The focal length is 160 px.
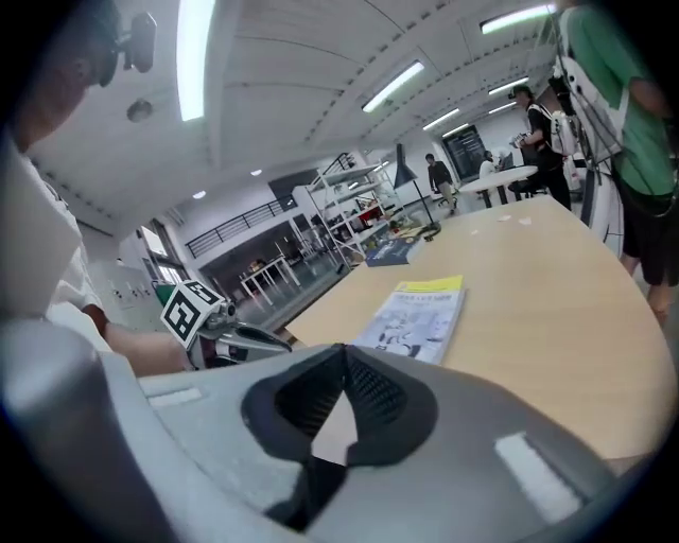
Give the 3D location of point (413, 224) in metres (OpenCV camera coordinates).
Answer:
(1.525, -0.930, 3.274)

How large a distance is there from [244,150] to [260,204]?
20.450 feet

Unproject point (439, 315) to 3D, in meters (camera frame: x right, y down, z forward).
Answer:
(0.189, 0.096, 0.280)

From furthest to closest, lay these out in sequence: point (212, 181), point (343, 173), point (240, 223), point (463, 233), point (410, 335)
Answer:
point (240, 223) → point (343, 173) → point (212, 181) → point (463, 233) → point (410, 335)

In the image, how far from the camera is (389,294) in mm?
486

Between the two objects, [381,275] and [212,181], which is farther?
[212,181]

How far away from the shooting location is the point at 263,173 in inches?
288.43

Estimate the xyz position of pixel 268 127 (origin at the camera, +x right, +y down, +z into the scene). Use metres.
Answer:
(-1.112, -2.085, 1.822)

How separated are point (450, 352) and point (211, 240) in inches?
334.99

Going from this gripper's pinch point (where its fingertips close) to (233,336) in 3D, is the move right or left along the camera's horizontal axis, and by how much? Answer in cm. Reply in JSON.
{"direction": "left", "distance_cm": 14.6}

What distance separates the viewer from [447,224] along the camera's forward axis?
76.5 centimetres

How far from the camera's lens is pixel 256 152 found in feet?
7.285

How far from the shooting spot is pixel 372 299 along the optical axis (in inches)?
20.06

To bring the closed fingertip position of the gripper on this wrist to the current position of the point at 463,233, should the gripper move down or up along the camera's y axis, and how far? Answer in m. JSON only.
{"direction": "up", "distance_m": 0.191}

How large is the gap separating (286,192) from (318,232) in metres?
4.467

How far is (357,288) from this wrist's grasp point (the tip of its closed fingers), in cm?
54.9

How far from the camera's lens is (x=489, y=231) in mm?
465

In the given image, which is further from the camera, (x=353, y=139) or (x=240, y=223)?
(x=240, y=223)

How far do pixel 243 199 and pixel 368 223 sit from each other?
6871 millimetres

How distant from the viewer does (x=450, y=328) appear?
0.247 meters

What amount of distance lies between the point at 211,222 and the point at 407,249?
846.9 cm

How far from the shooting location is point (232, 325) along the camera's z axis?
21.9cm

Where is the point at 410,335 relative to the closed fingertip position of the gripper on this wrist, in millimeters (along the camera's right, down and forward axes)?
(134, 78, 172)

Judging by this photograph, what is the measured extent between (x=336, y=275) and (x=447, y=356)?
2836mm

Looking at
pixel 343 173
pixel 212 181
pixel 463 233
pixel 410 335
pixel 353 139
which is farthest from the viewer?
pixel 353 139

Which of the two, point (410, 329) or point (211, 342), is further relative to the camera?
point (410, 329)

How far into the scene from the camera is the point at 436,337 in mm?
240
